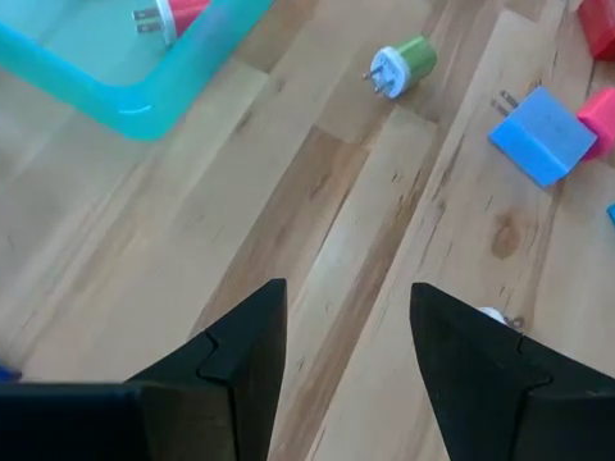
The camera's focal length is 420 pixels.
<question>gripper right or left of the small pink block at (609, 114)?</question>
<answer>Left</answer>
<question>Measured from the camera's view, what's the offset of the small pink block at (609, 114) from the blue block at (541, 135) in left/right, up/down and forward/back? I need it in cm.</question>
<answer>Right 5.3 cm / up 1.7 cm / forward 0.8 cm</answer>
